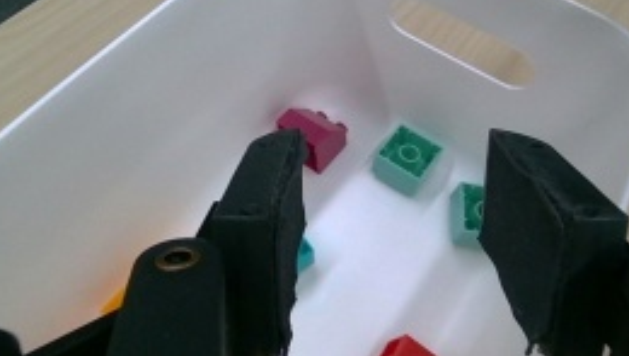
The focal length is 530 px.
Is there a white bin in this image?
yes
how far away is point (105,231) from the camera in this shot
25.1 cm
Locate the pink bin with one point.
I can't find the pink bin in this picture.
